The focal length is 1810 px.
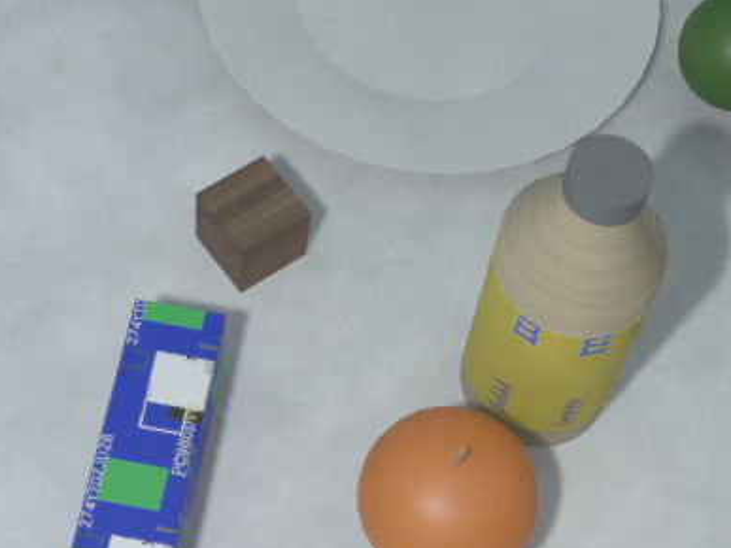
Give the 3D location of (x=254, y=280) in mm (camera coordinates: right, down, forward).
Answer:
(-48, 3, 772)

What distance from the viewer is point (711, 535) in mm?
737

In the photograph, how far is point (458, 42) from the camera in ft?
2.776

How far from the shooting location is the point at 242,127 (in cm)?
81.6

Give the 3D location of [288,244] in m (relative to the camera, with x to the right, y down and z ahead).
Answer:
(-0.033, -0.012, 0.766)

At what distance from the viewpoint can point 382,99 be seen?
2.702 ft

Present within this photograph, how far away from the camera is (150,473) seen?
680 millimetres

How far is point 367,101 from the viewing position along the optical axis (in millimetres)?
820

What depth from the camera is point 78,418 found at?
73.7 cm

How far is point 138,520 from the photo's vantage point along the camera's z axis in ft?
2.198

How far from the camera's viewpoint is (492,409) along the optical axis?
0.737 meters
